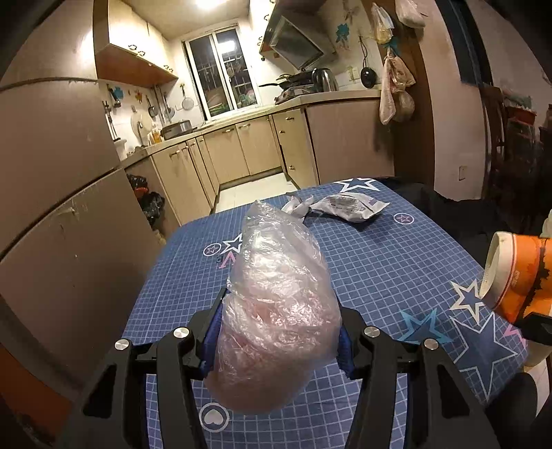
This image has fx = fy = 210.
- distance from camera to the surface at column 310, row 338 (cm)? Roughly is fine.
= 8
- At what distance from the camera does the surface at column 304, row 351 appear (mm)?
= 76
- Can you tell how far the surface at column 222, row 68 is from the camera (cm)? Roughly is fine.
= 218
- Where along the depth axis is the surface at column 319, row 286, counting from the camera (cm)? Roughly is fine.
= 10
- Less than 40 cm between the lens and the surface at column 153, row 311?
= Yes
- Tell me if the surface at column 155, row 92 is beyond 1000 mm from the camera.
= Yes
